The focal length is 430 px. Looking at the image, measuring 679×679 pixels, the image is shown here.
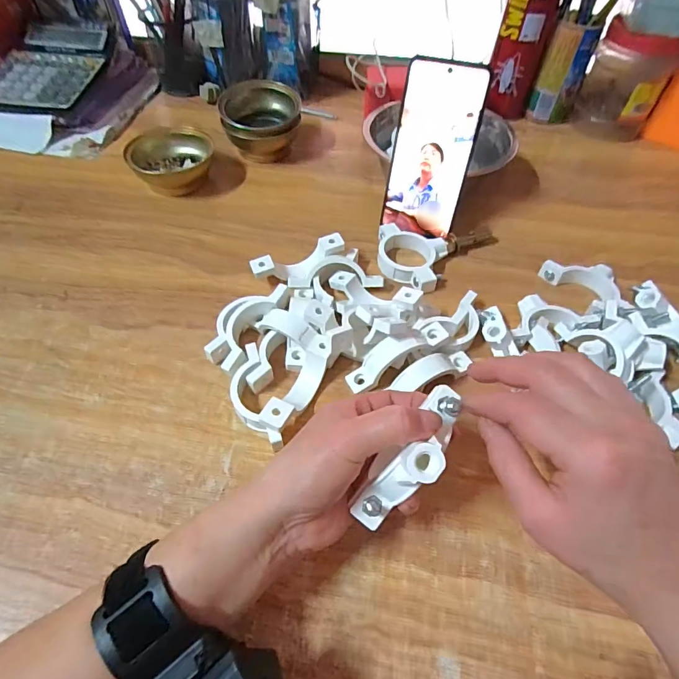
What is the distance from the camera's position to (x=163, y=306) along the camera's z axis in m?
0.394

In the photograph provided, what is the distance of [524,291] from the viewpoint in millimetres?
415

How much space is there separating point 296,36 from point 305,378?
0.505 metres

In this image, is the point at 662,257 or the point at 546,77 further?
the point at 546,77

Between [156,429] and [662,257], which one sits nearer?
[156,429]

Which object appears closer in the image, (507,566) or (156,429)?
(507,566)

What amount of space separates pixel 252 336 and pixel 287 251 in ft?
0.369

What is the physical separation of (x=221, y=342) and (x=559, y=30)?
58.2cm

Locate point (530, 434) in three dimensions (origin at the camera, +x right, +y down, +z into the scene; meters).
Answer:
(0.087, 0.043, 0.195)

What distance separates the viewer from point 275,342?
14.04 inches

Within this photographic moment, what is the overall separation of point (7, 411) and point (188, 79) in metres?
0.554

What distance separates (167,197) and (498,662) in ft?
1.724

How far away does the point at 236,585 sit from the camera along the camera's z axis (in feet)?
0.683

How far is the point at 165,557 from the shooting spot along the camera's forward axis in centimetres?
20.8

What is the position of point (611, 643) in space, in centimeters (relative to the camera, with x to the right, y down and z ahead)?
(15.6, 17.5, 24.5)

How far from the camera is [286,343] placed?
35.8 cm

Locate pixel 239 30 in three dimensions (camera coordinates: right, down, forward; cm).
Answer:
(-13.8, -42.4, 58.6)

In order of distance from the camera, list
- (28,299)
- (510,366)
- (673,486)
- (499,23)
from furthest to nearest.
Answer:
(499,23)
(28,299)
(510,366)
(673,486)

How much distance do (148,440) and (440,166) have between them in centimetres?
35.8

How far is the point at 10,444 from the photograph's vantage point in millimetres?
311

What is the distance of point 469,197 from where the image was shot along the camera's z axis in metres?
0.510

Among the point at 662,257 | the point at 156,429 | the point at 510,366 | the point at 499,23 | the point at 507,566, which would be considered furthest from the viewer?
the point at 499,23

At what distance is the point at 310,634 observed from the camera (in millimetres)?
246
